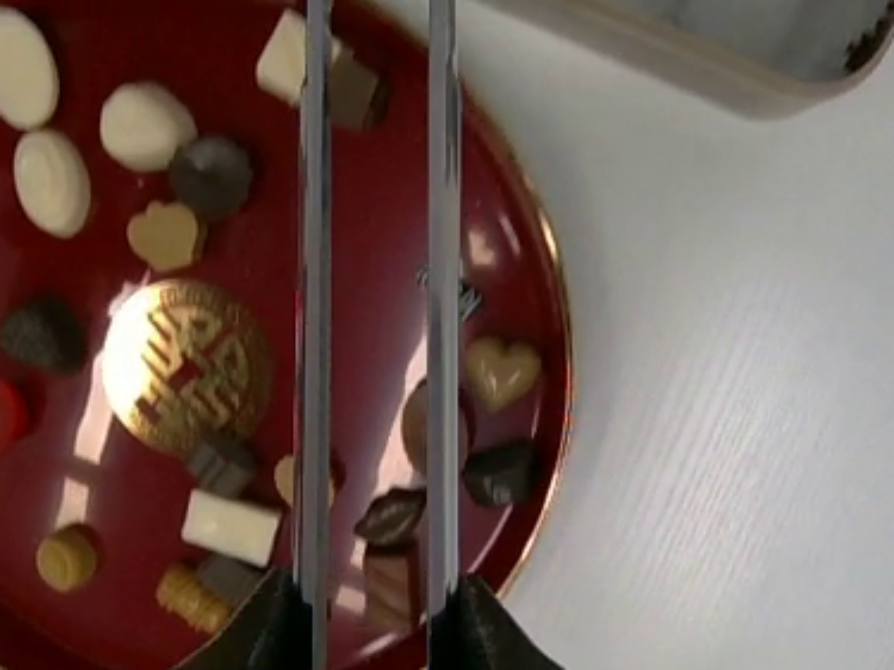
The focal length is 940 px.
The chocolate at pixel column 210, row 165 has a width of 2.9 centimeters.
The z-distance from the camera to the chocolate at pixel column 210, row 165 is 33.0 centimeters.
